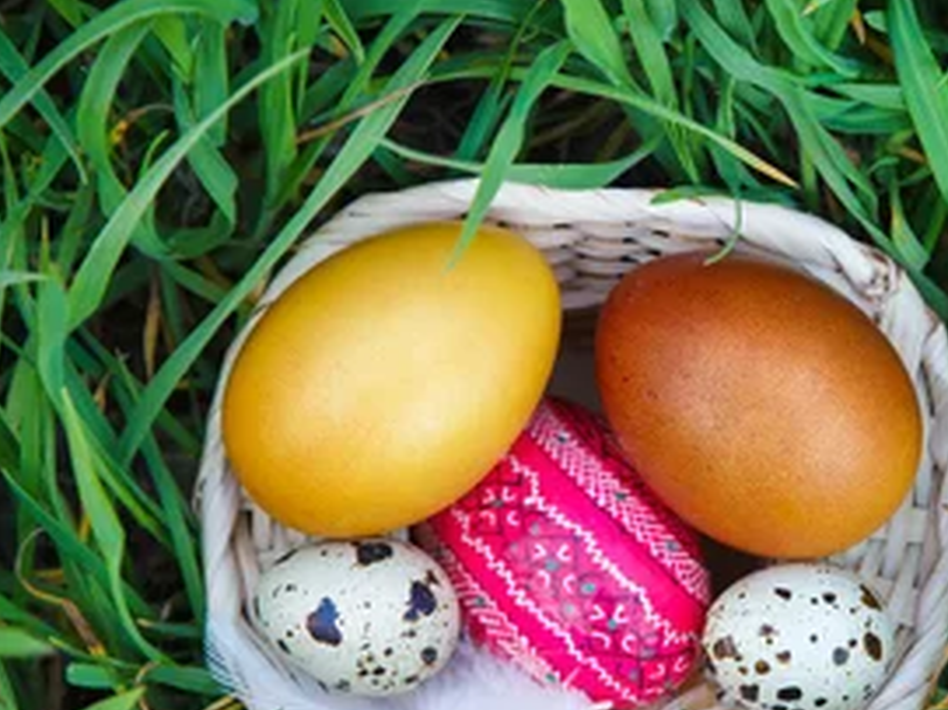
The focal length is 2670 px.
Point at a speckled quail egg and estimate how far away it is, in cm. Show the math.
Pixel: (358, 613)
Edge pixels: (253, 599), (456, 631)
Size in the image = sqrt((456 - 253)**2 + (631 - 599)**2) = 206 px
Physical size ~ 3.3 cm
Distance from the camera = focal length * physical size / size in the image = 2670 * 3.3 / 206 = 42.8 cm
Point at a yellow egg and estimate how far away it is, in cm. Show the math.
Pixel: (390, 379)
Edge pixels: (250, 491), (543, 260)
Size in the image = sqrt((543 - 250)**2 + (491 - 260)**2) = 373 px
Physical size ~ 5.8 cm
Distance from the camera = focal length * physical size / size in the image = 2670 * 5.8 / 373 = 41.5 cm
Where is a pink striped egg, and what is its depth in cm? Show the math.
Pixel: (575, 564)
Edge pixels: (501, 459), (666, 694)
Size in the image = sqrt((666 - 501)**2 + (694 - 459)**2) = 287 px
Physical size ~ 4.7 cm
Distance from the camera = focal length * physical size / size in the image = 2670 * 4.7 / 287 = 43.7 cm
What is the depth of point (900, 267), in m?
0.441
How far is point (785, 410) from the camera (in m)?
0.419
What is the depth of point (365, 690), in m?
0.432
